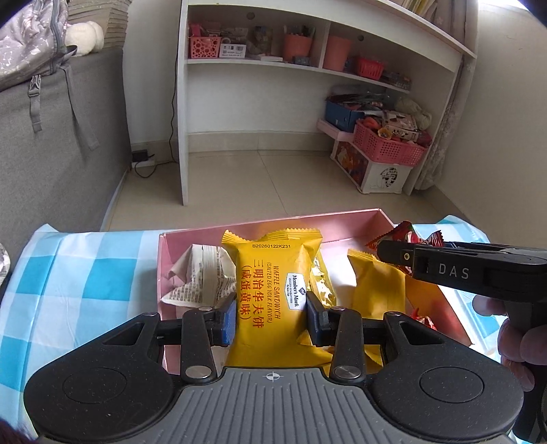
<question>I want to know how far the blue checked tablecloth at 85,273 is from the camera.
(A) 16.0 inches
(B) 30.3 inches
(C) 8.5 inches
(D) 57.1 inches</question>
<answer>C</answer>
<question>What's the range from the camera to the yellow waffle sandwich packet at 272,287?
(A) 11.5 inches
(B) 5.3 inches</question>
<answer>B</answer>
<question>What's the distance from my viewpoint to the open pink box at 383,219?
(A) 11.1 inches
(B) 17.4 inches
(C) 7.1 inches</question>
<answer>A</answer>
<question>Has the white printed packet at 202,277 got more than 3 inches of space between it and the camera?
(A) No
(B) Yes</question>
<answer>B</answer>
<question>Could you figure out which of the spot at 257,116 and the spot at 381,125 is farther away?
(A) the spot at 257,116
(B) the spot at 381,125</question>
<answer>A</answer>
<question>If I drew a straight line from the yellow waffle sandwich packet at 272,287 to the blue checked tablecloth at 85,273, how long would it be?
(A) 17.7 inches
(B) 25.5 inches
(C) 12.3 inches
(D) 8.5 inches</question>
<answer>D</answer>
